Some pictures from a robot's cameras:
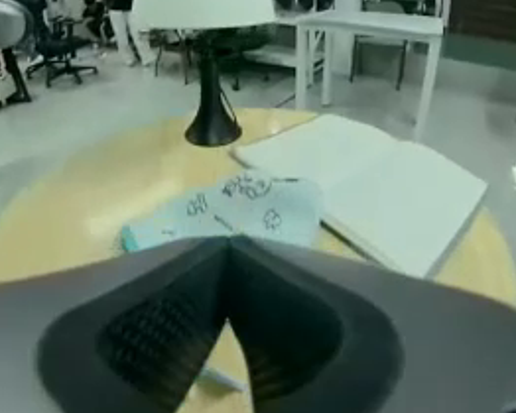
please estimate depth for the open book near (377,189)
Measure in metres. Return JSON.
{"value_m": 0.37}
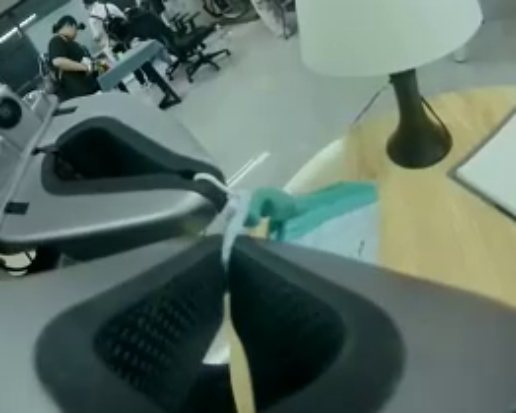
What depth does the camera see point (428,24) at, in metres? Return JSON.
{"value_m": 0.21}
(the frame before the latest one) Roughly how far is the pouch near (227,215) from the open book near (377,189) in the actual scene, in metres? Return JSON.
{"value_m": 0.20}
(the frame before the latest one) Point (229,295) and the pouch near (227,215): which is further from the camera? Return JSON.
{"value": "pouch near (227,215)"}
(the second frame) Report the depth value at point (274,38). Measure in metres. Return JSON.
{"value_m": 3.05}
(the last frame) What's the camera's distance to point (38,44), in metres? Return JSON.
{"value_m": 3.54}
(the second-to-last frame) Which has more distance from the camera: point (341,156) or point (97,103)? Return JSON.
{"value": "point (97,103)"}
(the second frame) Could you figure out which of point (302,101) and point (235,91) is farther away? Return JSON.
{"value": "point (235,91)"}
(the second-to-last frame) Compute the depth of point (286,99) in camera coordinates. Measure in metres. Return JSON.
{"value_m": 2.40}
